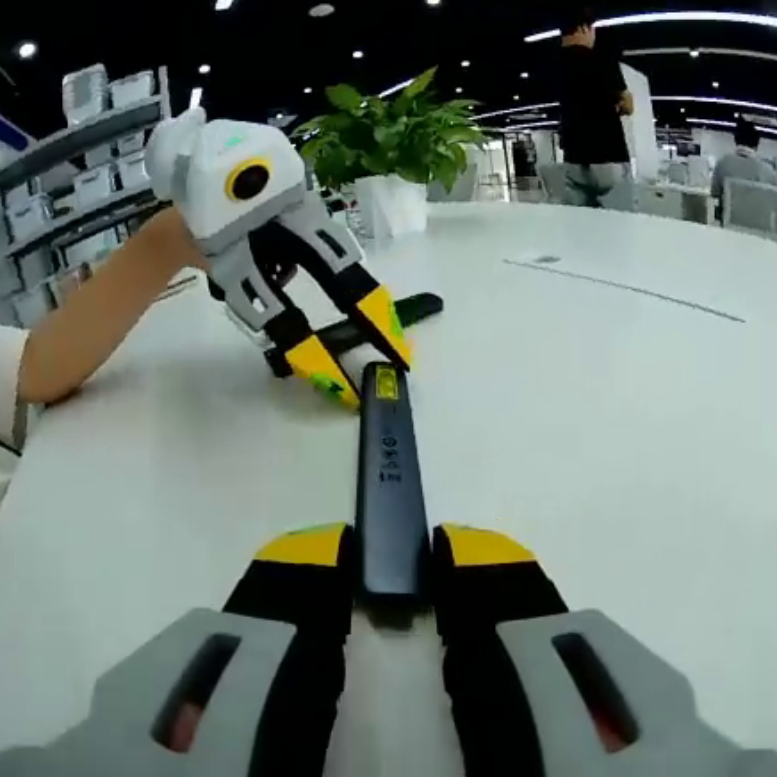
Would a stick that only spans the distance from the camera to the laser pointer be long enough to touch the potted plant from the camera? Answer in JSON. Answer: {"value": "no"}
A horizontal line sweeps up the photo from the bottom edge. Which of the potted plant or the laser pointer does it touch first? Answer in JSON. Answer: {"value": "the laser pointer"}
